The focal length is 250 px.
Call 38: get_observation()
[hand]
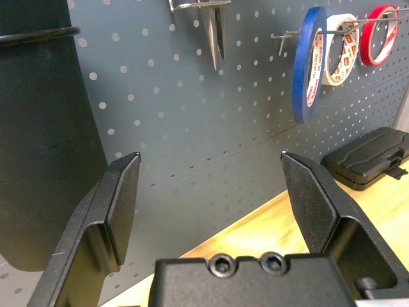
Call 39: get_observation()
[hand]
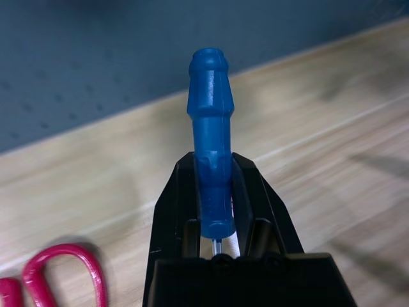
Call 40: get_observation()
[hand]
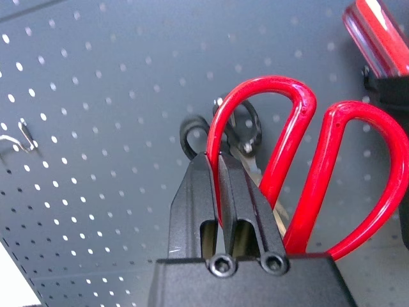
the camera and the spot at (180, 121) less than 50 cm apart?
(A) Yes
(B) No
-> A
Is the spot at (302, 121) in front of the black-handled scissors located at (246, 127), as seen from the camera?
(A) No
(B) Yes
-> B
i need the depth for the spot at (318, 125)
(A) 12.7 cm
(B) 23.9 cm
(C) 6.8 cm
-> B
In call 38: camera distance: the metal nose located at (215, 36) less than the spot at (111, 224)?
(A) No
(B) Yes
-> A
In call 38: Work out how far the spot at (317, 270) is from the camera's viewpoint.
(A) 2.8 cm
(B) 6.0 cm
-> B
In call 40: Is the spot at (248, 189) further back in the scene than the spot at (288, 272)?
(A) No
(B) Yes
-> B
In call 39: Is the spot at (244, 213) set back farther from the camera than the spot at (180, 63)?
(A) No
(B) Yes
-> A
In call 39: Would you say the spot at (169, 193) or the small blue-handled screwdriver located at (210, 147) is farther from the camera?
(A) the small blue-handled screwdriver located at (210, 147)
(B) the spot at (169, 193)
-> A
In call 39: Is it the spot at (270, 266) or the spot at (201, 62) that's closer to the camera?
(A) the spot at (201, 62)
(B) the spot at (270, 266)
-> B
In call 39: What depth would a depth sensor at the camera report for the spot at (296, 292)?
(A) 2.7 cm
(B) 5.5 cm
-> B
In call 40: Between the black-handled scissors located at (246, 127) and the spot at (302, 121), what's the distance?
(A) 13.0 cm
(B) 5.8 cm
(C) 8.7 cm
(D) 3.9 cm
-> A
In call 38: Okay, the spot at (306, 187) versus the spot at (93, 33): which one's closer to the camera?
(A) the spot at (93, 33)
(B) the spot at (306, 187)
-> B
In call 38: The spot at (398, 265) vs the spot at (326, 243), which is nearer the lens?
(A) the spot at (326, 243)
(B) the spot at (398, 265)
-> B
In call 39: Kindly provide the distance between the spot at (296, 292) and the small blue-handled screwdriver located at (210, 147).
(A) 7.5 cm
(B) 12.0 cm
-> A
